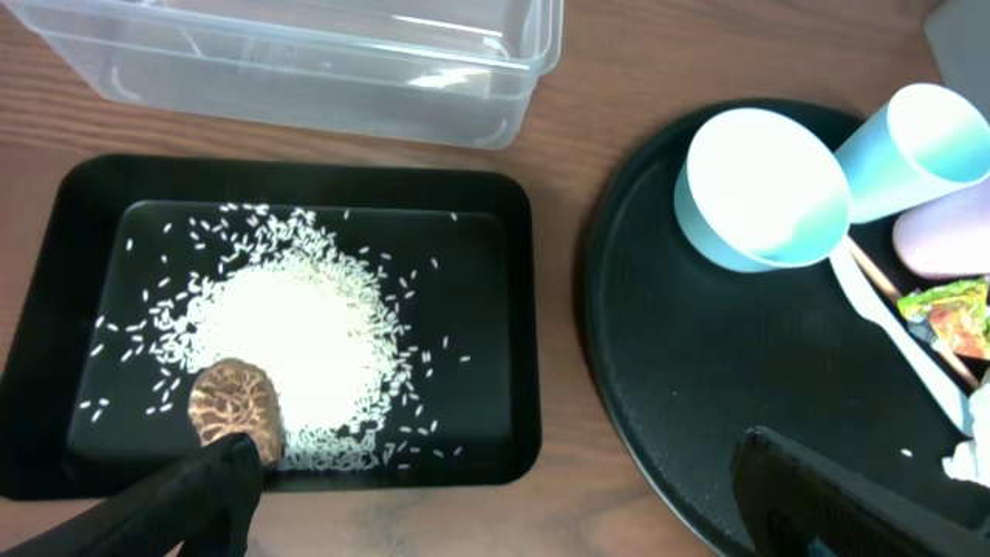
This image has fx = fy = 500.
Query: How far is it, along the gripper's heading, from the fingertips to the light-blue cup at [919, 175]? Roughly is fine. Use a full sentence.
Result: The approach depth from the fingertips to the light-blue cup at [919, 175] is about 239 mm.
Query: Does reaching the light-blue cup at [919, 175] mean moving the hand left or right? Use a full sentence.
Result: Horizontally, the light-blue cup at [919, 175] is offset from the gripper to the right.
